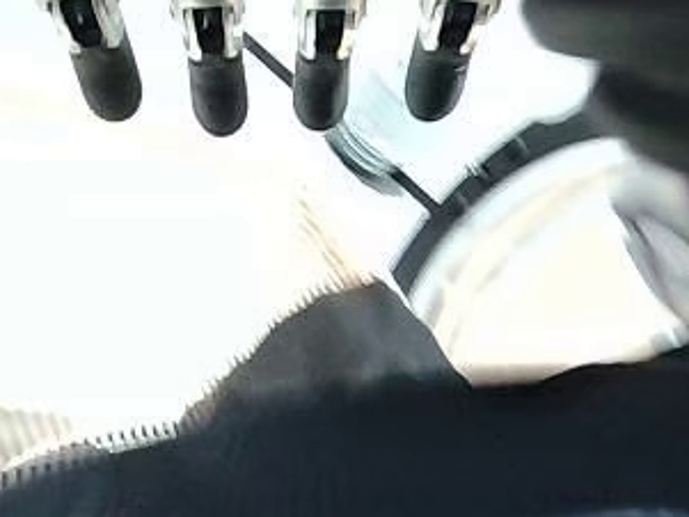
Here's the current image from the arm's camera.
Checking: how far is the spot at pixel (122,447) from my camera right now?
5.3 inches

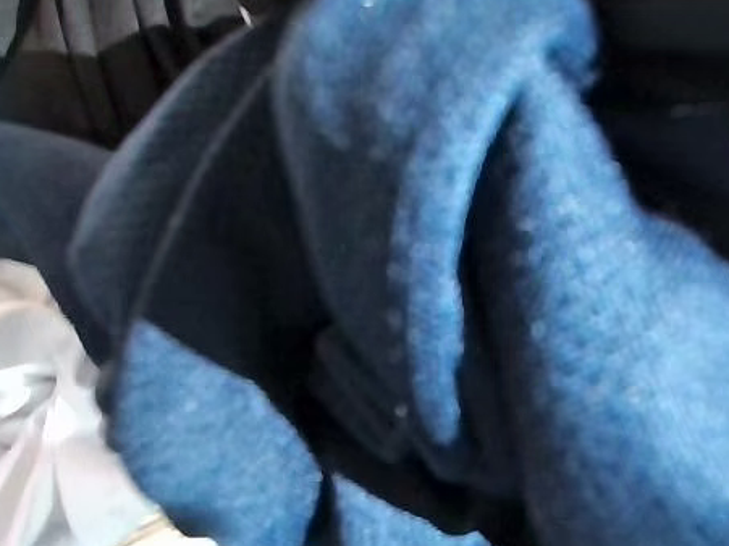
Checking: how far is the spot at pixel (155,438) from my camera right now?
2.4 inches

